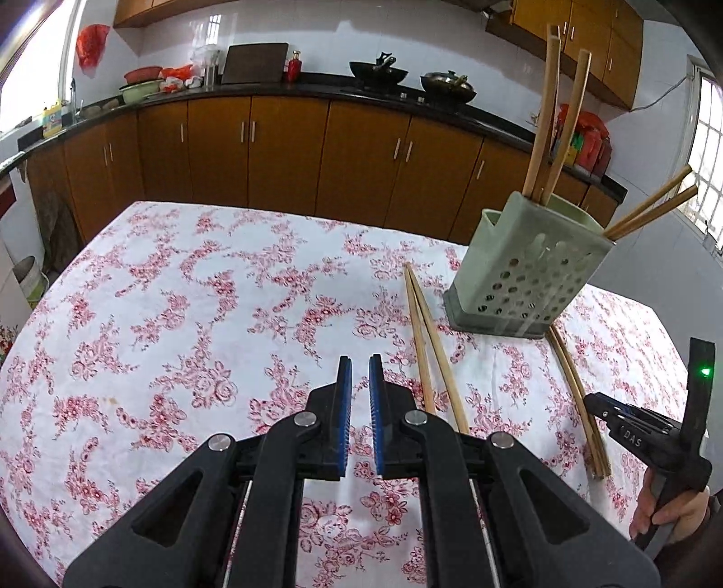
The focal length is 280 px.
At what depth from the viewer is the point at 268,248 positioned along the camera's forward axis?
0.293 meters

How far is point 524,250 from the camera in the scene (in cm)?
19.3

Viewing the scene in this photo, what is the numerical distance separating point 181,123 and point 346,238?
4.691 feet

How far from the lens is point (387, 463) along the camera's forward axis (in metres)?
0.066

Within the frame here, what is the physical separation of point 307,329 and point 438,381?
4.56 inches

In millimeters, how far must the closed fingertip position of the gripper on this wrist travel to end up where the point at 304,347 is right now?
95

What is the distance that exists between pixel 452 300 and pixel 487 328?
48 millimetres

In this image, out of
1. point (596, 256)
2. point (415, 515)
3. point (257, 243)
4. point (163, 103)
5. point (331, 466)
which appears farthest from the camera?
point (163, 103)

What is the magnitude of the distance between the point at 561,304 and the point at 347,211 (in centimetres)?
131.2

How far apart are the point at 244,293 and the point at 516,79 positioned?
7.002 ft

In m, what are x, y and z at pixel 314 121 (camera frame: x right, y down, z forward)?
(-0.214, -0.800, 1.109)

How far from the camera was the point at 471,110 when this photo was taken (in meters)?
1.462

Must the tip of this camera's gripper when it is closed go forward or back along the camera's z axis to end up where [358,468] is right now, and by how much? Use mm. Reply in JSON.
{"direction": "forward", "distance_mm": 22}

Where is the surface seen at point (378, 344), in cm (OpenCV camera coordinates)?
(1.5, 4.3, 23.1)

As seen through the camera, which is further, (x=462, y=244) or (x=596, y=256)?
(x=462, y=244)

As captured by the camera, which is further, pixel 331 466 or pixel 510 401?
pixel 510 401

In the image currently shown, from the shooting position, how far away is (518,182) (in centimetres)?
125.4

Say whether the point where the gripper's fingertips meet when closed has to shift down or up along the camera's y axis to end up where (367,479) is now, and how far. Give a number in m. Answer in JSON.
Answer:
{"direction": "down", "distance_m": 0.082}

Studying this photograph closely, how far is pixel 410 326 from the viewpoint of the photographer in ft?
0.833

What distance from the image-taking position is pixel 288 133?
1143mm

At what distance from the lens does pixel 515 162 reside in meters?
1.183

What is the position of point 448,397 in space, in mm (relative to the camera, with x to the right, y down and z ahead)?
(70, 82, 203)

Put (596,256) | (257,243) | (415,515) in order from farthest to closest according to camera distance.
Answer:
(257,243), (596,256), (415,515)

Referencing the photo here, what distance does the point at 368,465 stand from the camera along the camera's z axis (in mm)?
155

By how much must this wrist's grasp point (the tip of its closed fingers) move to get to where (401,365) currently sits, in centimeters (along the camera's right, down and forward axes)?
(3.3, 2.3, 8.9)

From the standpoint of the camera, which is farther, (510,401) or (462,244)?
(462,244)

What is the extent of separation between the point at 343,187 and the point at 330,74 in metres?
0.845
